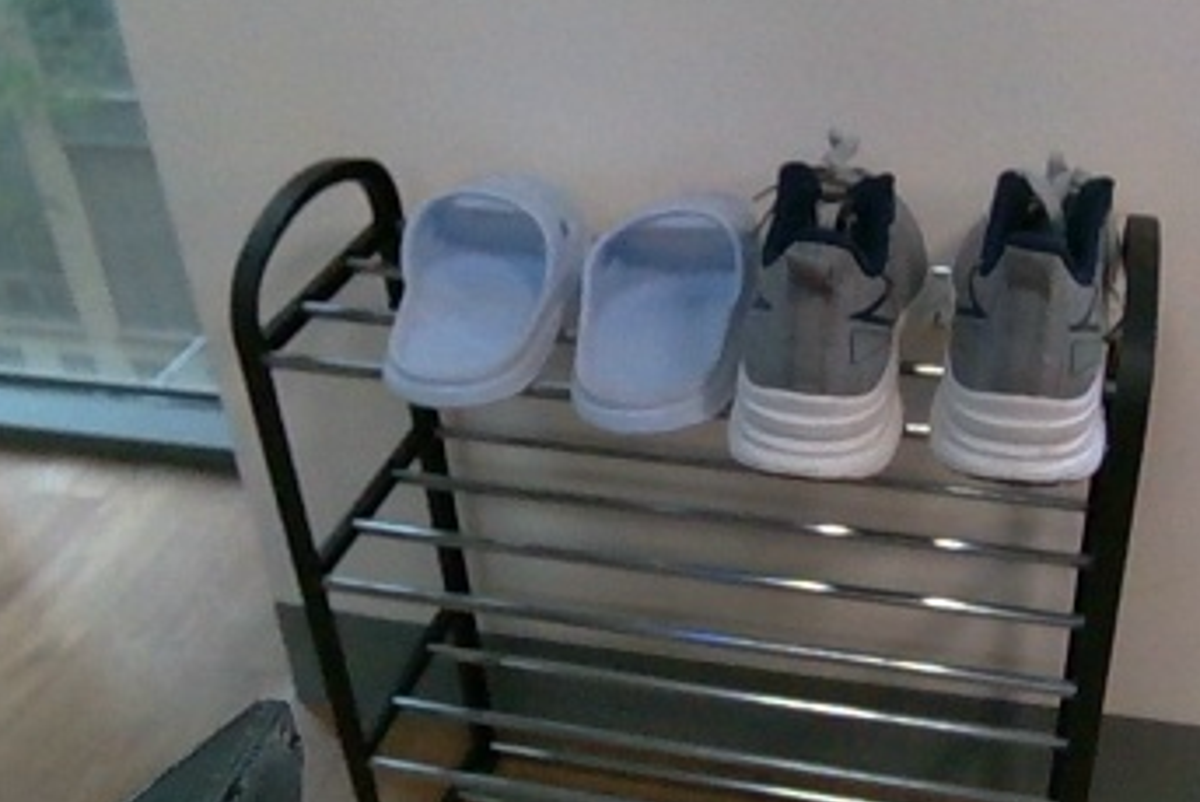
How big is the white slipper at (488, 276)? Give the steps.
Physical span ~ 12.6 cm
Edge pixels: (469, 404), (504, 176)
Apparent span = sqrt((504 - 469)**2 + (404 - 176)**2) = 231 px
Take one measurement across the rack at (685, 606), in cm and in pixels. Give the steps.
Physical span ~ 49.2 cm
Edge pixels: (294, 577), (1114, 639)
Apparent span = sqrt((1114 - 294)**2 + (639 - 577)**2) = 822 px
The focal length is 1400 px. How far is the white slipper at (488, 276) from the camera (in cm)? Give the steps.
Depth = focal length * physical span / apparent span = 1400 * 12.6 / 231 = 76.4 cm
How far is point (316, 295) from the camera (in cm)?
80.0
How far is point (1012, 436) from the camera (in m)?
0.659
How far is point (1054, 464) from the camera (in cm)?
66.2
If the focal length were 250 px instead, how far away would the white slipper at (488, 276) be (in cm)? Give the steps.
Depth = focal length * physical span / apparent span = 250 * 12.6 / 231 = 13.6 cm
